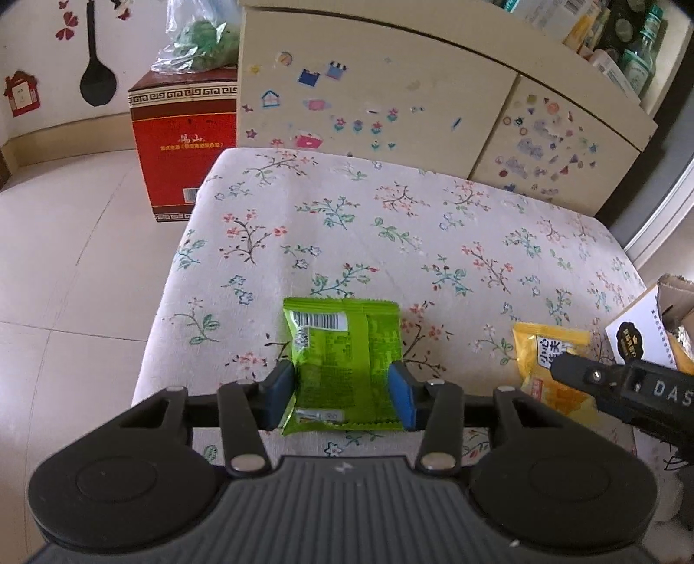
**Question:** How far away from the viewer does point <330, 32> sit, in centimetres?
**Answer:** 21.3 cm, roughly.

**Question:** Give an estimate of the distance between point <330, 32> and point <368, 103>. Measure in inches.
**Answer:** I'd say 3.2 in.

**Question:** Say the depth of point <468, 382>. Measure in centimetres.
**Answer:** Roughly 18.8 cm from the viewpoint.

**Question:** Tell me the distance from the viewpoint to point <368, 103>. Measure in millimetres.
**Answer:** The camera is 275 mm from point <368, 103>.

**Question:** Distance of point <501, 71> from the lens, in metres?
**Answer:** Roughly 0.237 m.

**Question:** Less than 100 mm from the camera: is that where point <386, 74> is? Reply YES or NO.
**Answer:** NO

